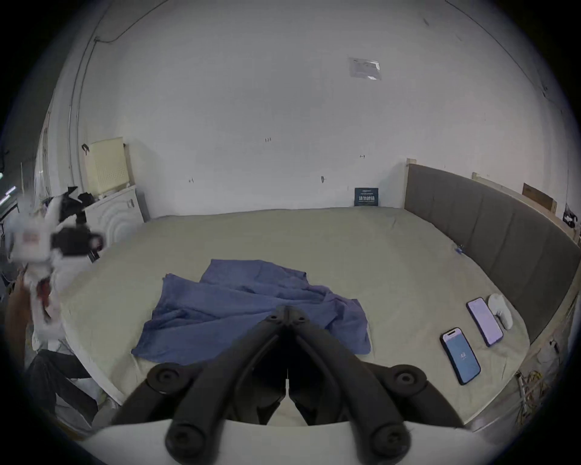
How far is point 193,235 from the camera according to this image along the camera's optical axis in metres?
0.849

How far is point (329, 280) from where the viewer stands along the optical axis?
489 mm

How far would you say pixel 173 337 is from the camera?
29.6cm

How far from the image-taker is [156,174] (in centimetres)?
113.7

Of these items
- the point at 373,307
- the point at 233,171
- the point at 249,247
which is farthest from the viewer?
the point at 233,171

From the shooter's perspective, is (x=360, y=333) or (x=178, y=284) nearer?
(x=360, y=333)

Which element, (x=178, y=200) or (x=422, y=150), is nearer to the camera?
(x=422, y=150)

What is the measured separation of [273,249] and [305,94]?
96.4cm

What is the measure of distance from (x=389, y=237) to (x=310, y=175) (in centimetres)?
64.3

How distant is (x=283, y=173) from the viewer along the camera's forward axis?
108.6 cm

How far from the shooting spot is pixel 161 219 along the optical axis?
3.894 ft

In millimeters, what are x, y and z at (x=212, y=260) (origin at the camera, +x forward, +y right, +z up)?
(609, -297, -105)

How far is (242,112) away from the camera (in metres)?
0.922

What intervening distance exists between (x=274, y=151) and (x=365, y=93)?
29.09 inches

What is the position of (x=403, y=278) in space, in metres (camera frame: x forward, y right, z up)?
(0.440, 0.343, -0.141)

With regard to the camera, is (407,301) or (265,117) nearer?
(407,301)

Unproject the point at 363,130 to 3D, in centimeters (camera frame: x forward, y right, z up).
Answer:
(91.7, 47.0, 65.9)

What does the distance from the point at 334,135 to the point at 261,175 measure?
1.798ft

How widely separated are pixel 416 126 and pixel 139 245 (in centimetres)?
196.7

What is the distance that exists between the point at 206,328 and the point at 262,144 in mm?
1044

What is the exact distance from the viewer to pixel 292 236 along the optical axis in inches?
30.23

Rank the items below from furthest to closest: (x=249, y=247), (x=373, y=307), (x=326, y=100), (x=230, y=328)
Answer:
1. (x=326, y=100)
2. (x=249, y=247)
3. (x=373, y=307)
4. (x=230, y=328)

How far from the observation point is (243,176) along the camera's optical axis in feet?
3.641
